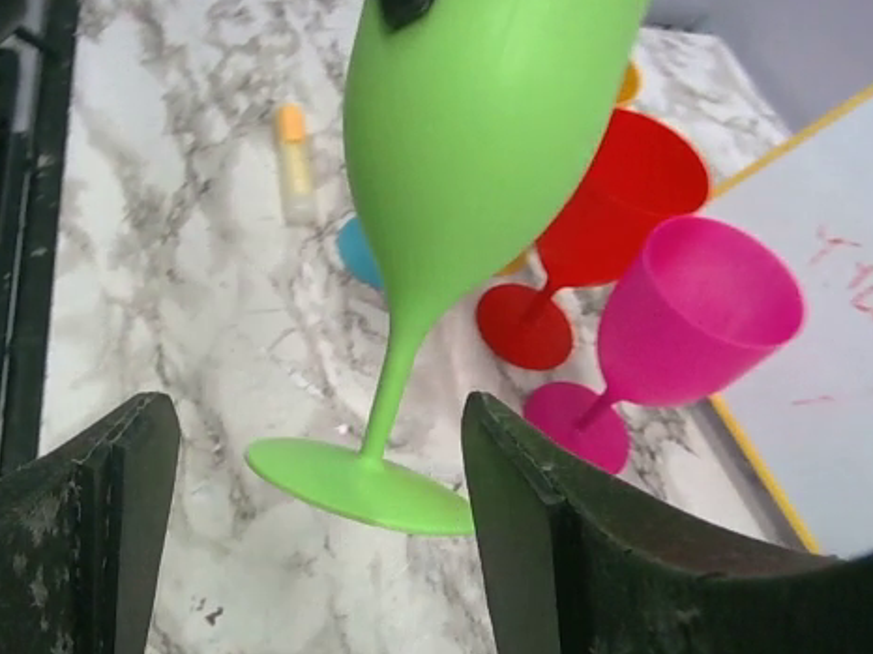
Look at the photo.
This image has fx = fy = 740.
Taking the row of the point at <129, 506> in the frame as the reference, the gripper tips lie above it.
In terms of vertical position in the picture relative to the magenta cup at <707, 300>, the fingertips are further down.
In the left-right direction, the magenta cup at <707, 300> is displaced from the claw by 20.9 centimetres to the right.
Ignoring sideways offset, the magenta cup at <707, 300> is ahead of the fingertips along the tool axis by 18.7 centimetres.
